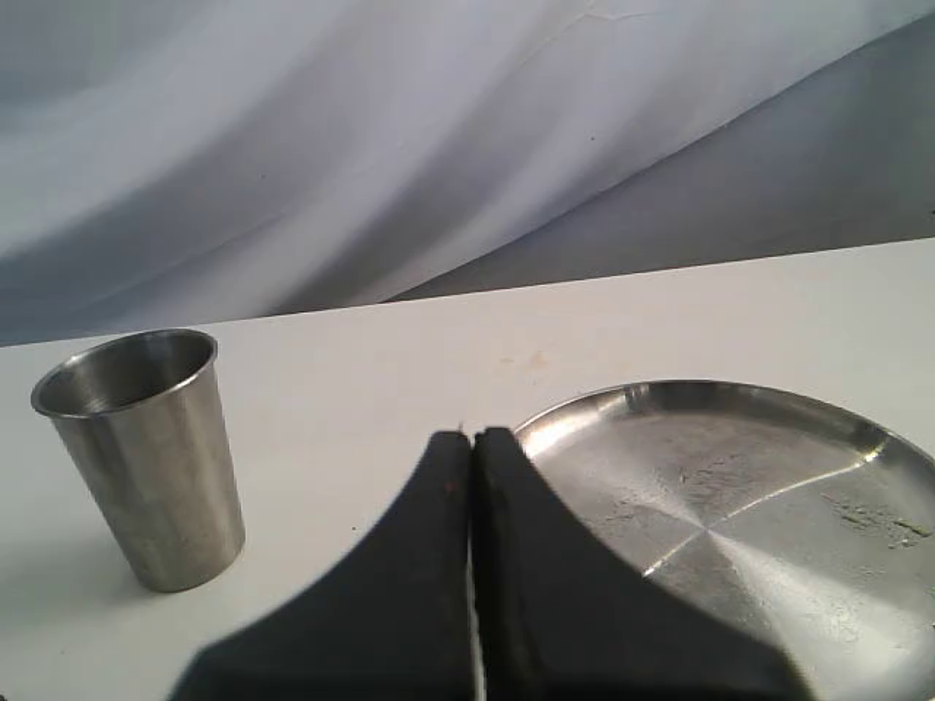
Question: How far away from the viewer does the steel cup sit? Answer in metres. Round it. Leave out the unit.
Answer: 0.33

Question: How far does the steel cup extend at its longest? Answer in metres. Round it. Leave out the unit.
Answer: 0.14

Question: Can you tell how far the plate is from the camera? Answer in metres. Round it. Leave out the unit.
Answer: 0.38

